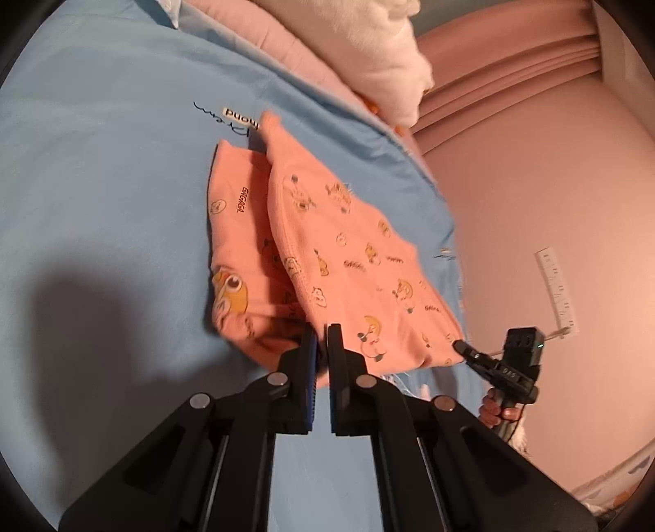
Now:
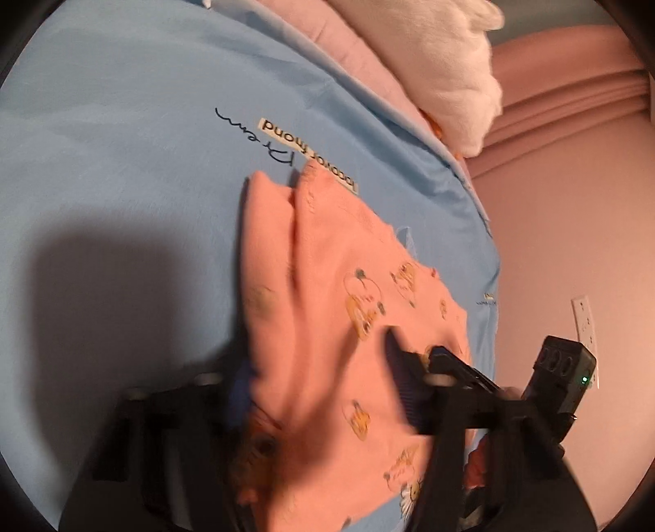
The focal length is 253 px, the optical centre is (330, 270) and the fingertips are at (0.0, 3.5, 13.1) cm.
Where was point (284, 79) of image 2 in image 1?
[239, 79]
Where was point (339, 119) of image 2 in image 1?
[283, 105]
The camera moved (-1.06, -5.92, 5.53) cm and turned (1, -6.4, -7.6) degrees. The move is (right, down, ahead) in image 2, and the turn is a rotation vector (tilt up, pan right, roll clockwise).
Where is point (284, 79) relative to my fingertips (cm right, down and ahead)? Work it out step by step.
In image 1: (239, 79)
Lens distortion: too large to triangulate
Depth ≈ 16.8 cm
Right of the camera ≈ -3.9 cm
Down from the camera ≈ -16.3 cm
Offset = (right, down, depth) − fingertips = (-3.9, -16.3, 16.8) − (0.0, 3.5, 13.1) = (-3.9, -19.8, 3.7) cm
Is that point where the fingertips would close? no
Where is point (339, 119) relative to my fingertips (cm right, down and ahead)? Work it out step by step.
In image 1: (283, 105)
Lens distortion: too large to triangulate
Depth ≈ 21.5 cm
Right of the camera ≈ 0.9 cm
Down from the camera ≈ -14.7 cm
Offset = (right, down, depth) − fingertips = (0.9, -14.7, 21.5) − (0.0, 3.5, 13.1) = (0.9, -18.2, 8.4) cm
Is that point where the fingertips would close? no
